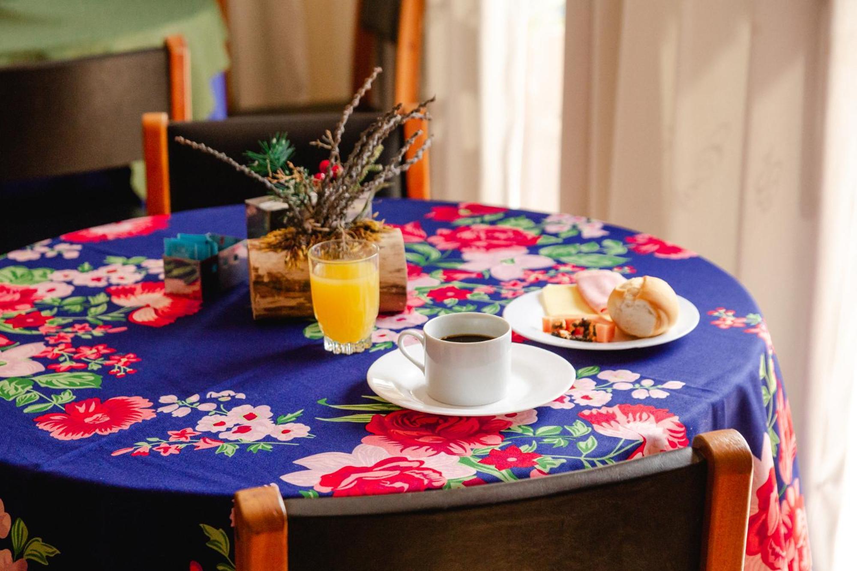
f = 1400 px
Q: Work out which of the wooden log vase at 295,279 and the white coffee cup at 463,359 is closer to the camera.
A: white coffee cup
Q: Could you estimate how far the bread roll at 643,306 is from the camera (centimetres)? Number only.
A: 119.1
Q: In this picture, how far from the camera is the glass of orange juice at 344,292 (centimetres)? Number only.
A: 118.2
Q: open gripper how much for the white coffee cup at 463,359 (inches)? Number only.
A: 3.0
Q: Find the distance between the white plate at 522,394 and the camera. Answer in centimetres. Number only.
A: 110.9
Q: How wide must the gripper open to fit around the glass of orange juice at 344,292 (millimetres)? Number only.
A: 56
